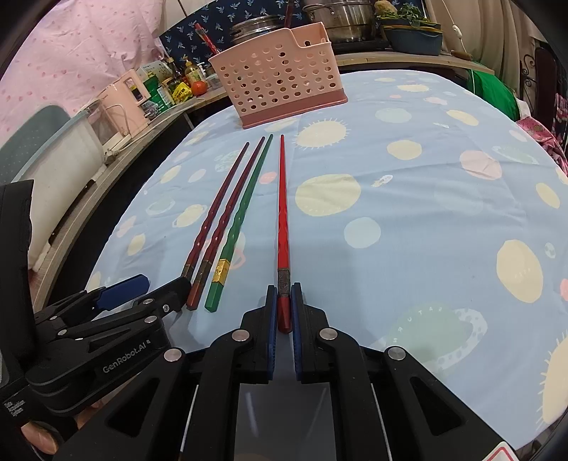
### Say the depth of the bright red chopstick at <283, 220>. Use a full sentence.
Relative to the camera, the bright red chopstick at <283, 220> sits at a depth of 16.5 centimeters.

### What distance separates the spot at <356, 204> from the camera? Tell me briefly.
The spot at <356, 204> is at a depth of 15.5 centimeters.

### Tell me the distance from the camera to the spot at <347, 169>. Tell me briefly.
The depth at the spot at <347, 169> is 18.3 centimeters.

### How far does the spot at <420, 397> lie from the point of view of this shot? Tell me briefly.
The spot at <420, 397> sits 4.7 centimeters from the camera.

### In this picture, how far from the camera is the spot at <367, 263>? Use a full sentence.
Judging by eye, the spot at <367, 263> is 12.4 centimeters from the camera.

